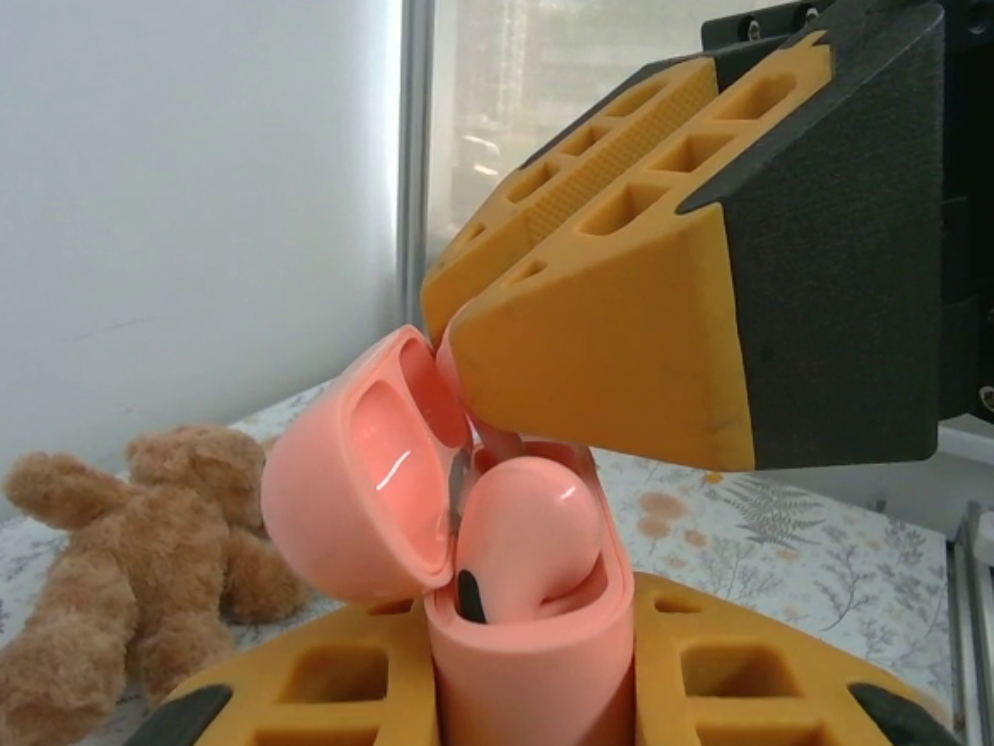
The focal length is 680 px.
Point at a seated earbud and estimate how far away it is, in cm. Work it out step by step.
Position in the image: (534, 522)
Endpoints: (457, 540), (601, 540)
Apparent size = 601 - 457 = 144 px
Actual size ≈ 1.5 cm
Distance from the camera = focal length · actual size / apparent size = 680 · 1.5 / 144 = 7.1 cm
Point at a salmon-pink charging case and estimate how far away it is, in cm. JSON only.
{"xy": [534, 693], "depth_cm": 6.0}
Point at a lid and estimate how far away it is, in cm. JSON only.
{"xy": [358, 478], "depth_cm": 6.0}
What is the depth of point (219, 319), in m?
0.744
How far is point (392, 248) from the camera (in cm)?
95.9
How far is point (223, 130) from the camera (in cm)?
68.6
